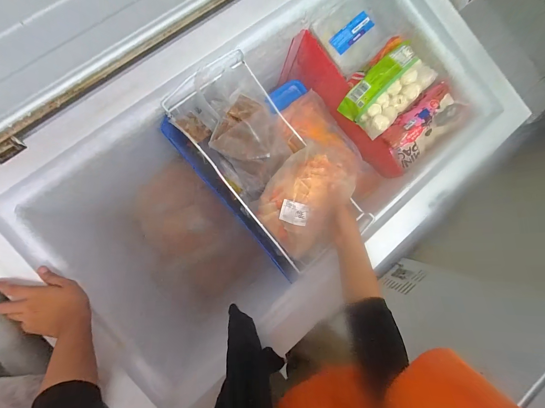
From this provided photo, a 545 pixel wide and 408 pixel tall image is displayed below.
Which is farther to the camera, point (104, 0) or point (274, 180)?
point (274, 180)

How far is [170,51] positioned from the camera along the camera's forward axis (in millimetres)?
484

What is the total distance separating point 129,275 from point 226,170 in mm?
458

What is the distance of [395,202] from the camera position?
0.55 m

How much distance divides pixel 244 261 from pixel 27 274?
0.54 meters

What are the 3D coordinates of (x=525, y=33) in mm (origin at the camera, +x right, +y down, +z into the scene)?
(1152, -778, 1096)

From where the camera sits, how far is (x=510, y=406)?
0.693 feet

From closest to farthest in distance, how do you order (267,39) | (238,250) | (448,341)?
(267,39)
(238,250)
(448,341)

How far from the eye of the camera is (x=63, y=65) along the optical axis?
35.2cm

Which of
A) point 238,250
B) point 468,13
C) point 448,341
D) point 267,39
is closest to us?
point 267,39

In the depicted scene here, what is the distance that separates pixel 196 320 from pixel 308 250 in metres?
0.35

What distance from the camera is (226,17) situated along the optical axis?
0.49 m

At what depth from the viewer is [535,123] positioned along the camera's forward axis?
1.31m

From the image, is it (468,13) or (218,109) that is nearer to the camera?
(218,109)

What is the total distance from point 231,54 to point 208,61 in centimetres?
5.5

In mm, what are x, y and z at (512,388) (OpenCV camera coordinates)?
(779, 601, 783)

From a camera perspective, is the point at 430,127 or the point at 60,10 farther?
the point at 430,127

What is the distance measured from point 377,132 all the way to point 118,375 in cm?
73.4

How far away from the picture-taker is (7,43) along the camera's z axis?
27.9 centimetres

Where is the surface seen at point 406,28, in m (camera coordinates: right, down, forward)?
(0.350, -0.458, 0.628)

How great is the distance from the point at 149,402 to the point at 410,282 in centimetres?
114.7

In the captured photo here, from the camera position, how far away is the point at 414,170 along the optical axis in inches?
24.37

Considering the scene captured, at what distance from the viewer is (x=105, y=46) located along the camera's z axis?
0.38m
